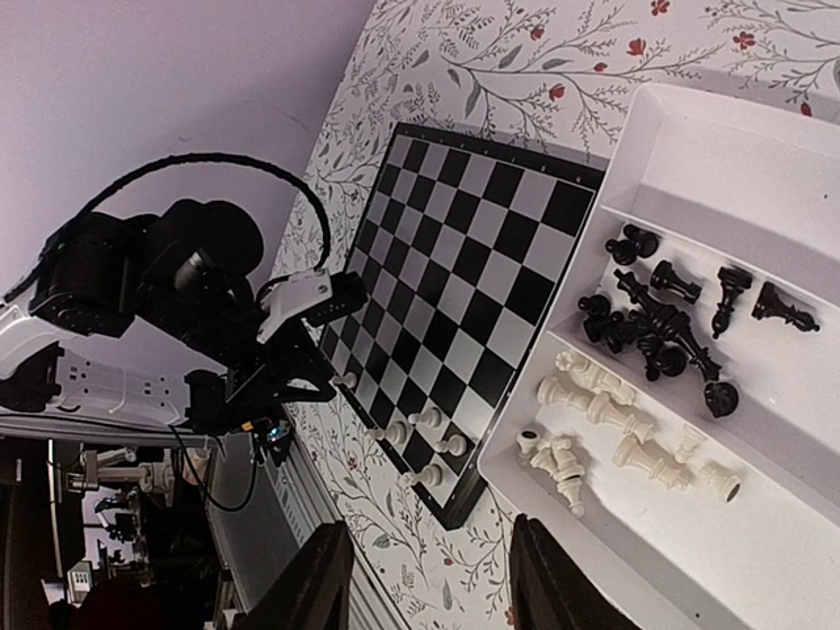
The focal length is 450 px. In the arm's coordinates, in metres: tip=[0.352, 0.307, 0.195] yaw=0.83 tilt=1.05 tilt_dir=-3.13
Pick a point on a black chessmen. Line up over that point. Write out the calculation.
Black chessmen: at (768, 307)
Going straight down, the gripper lands at: (681, 457)
Gap right in the image ≈ 0.058 m
Gap up in the image ≈ 0.068 m
Image right, in the arm's axes = (cos(yaw), sin(yaw)) = (cos(0.83), sin(0.83)) = (0.675, 0.738)
Image up, in the arm's axes = (-sin(yaw), cos(yaw)) = (-0.738, 0.675)
Move = gap right × image right + gap up × image up = 0.058 × (0.675, 0.738) + 0.068 × (-0.738, 0.675) = (-0.011, 0.089) m
New position = tip + move = (0.352, 0.307) + (-0.011, 0.089) = (0.341, 0.396) m
Length of the move = √((-0.011)² + 0.089²) = 0.090 m
Already lined up (within 0.02 m)? 0.090 ≥ 0.02, so no
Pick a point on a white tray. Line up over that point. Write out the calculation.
White tray: at (730, 177)
Going straight down, the gripper lands at: (681, 457)
Gap right in the image ≈ 0.053 m
Gap up in the image ≈ 0.146 m
Image right, in the arm's axes = (cos(yaw), sin(yaw)) = (cos(0.83), sin(0.83)) = (0.675, 0.738)
Image up, in the arm's axes = (-sin(yaw), cos(yaw)) = (-0.738, 0.675)
Move = gap right × image right + gap up × image up = 0.053 × (0.675, 0.738) + 0.146 × (-0.738, 0.675) = (-0.072, 0.138) m
New position = tip + move = (0.352, 0.307) + (-0.072, 0.138) = (0.280, 0.445) m
Length of the move = √((-0.072)² + 0.138²) = 0.156 m
Already lined up (within 0.02 m)? 0.156 ≥ 0.02, so no
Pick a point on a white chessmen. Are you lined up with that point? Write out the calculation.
White chessmen: at (628, 453)
Going straight down, the gripper lands at: (681, 457)
Gap right in the image ≈ -0.028 m
Gap up in the image ≈ 0.004 m
Image right, in the arm's axes = (cos(yaw), sin(yaw)) = (cos(0.83), sin(0.83)) = (0.675, 0.738)
Image up, in the arm's axes = (-sin(yaw), cos(yaw)) = (-0.738, 0.675)
Move = gap right × image right + gap up × image up = -0.028 × (0.675, 0.738) + 0.004 × (-0.738, 0.675) = (-0.022, -0.018) m
New position = tip + move = (0.352, 0.307) + (-0.022, -0.018) = (0.330, 0.289) m
Length of the move = √((-0.022)² + (-0.018)²) = 0.028 m
Lined up (within 0.02 m)? 0.028 ≥ 0.02, so no
